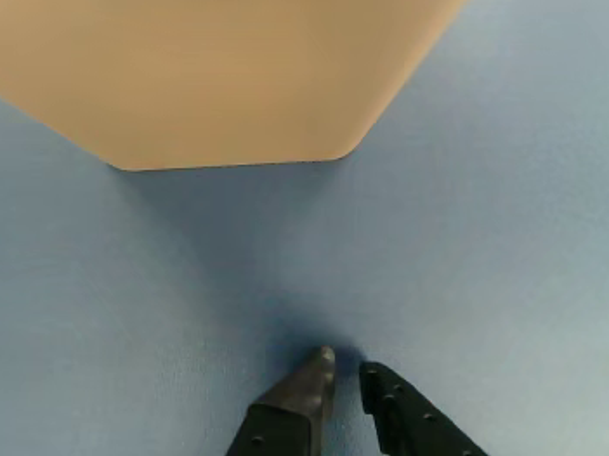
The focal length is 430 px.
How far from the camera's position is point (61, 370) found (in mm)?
129

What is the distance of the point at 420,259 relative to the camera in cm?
13.6

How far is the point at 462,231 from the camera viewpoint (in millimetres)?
137

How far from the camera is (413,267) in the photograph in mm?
136

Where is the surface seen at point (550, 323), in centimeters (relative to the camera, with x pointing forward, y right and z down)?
(13.8, 7.6, 2.9)

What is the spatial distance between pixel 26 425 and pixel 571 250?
17.7cm

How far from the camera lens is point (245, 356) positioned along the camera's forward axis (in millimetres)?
133

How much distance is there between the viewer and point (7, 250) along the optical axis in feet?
0.421

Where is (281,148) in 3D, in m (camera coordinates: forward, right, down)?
(0.120, -0.007, -0.023)

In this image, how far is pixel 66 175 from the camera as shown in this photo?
0.129 meters

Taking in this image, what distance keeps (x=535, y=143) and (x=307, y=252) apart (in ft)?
0.264

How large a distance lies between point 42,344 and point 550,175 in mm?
167

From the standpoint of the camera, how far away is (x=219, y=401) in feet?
0.435

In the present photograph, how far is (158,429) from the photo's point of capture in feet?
0.431

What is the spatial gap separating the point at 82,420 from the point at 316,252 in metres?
0.088

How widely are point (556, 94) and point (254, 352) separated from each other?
0.127m

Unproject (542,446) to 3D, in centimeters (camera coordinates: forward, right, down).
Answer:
(13.8, 7.2, 6.7)

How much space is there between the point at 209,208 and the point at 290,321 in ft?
0.142
